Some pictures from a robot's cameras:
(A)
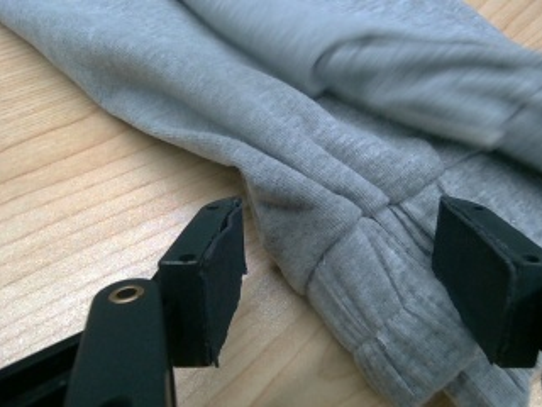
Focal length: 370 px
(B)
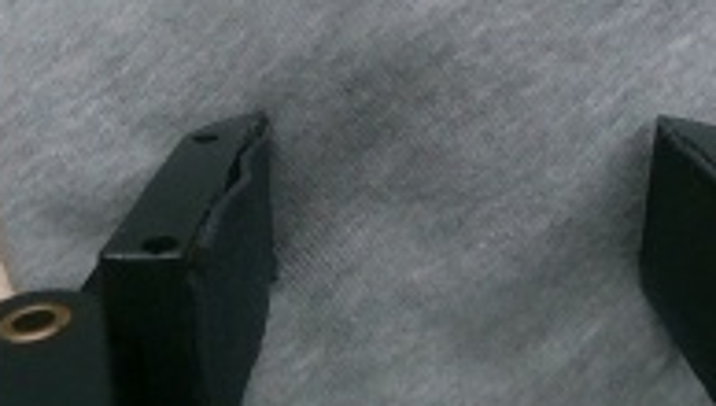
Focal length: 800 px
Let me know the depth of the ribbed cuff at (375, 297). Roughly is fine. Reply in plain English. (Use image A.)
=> It's roughly 9 cm from the lens.
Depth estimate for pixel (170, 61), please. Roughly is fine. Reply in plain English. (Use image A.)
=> Maybe 11 cm.
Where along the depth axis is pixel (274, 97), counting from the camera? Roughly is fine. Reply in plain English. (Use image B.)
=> Close to 10 cm.
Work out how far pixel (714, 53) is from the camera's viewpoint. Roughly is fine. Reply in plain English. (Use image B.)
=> 10 cm.
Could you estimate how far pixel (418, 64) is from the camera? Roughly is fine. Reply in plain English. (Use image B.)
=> It's about 9 cm away.
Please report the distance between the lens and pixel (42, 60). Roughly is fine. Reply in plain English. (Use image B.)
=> That's 10 cm.
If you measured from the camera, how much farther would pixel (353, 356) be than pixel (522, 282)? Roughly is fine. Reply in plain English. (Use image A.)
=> Depth difference is 4 cm.
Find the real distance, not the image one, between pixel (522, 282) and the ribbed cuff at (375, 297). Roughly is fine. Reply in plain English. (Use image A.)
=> Just about 3 cm.
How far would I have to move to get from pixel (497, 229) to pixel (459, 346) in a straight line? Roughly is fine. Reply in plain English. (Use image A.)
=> It comes to 3 cm.
